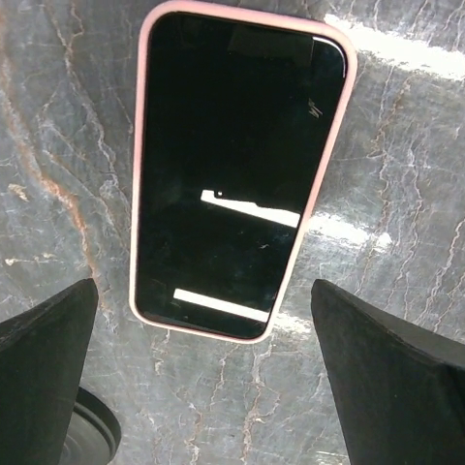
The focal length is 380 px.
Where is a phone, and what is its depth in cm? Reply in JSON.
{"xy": [243, 89], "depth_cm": 13.6}
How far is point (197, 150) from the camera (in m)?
0.151
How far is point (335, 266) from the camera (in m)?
0.181
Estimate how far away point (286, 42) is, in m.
0.127
